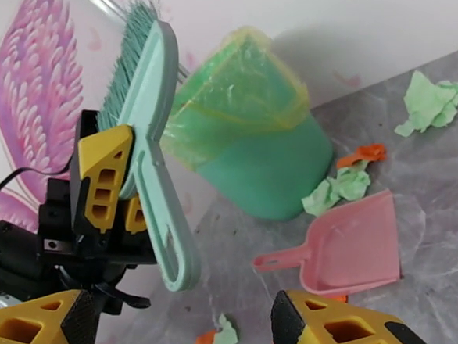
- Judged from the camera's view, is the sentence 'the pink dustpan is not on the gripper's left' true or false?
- True
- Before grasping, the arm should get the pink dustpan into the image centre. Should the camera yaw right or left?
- Right
